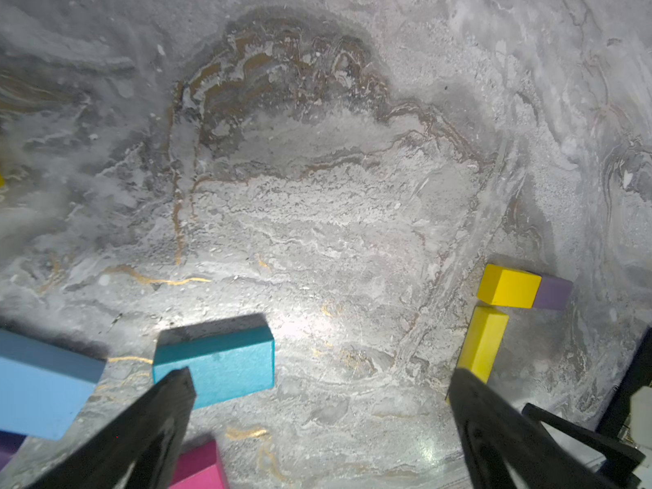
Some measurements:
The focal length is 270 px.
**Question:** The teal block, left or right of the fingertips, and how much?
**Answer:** left 5.3 centimeters

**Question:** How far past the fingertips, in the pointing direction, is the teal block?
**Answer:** 3.5 centimeters

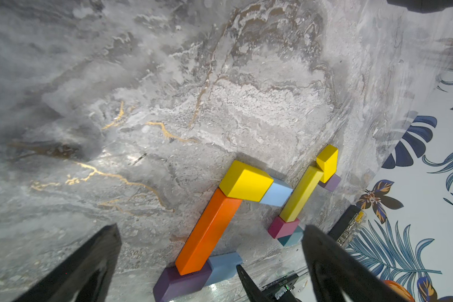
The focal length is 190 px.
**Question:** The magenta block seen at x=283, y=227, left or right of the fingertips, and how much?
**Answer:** right 11.2 centimeters

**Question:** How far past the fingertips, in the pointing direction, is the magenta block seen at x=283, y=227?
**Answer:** 14.0 centimeters

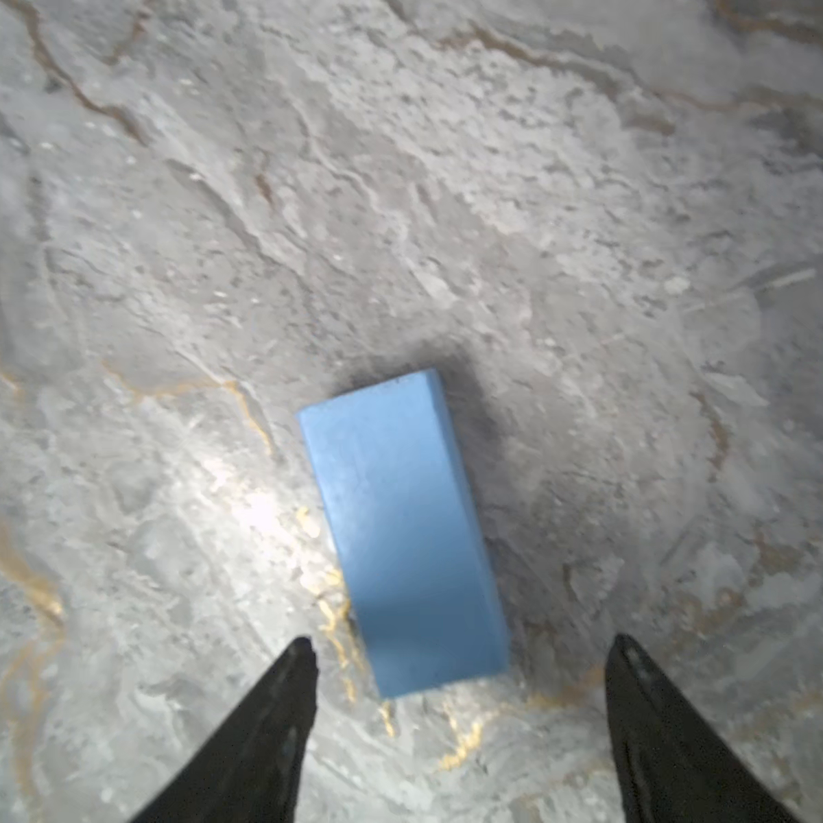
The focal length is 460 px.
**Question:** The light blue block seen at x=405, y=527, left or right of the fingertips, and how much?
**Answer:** left 1.3 centimeters

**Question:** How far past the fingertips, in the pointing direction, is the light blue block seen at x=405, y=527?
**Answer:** 1.1 centimeters

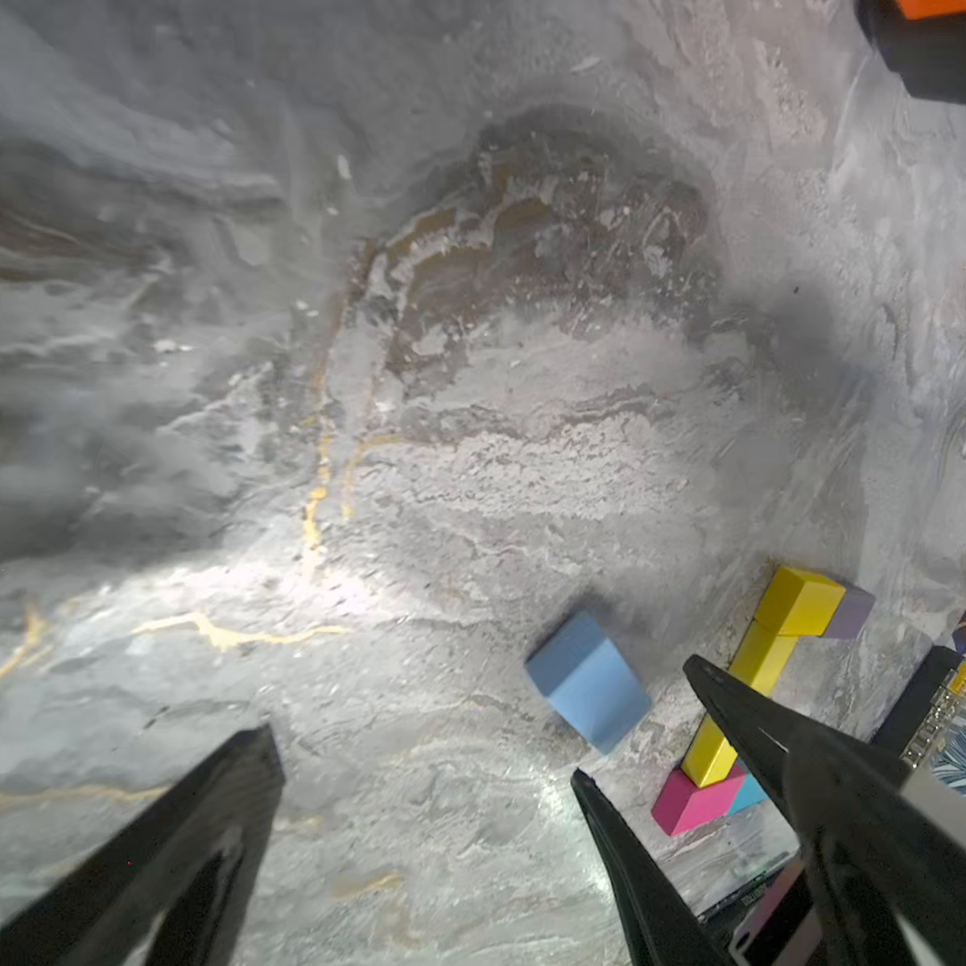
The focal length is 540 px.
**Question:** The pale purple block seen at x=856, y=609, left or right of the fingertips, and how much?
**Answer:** right 19.9 centimeters

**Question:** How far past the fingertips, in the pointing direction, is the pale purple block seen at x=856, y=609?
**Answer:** 19.3 centimeters

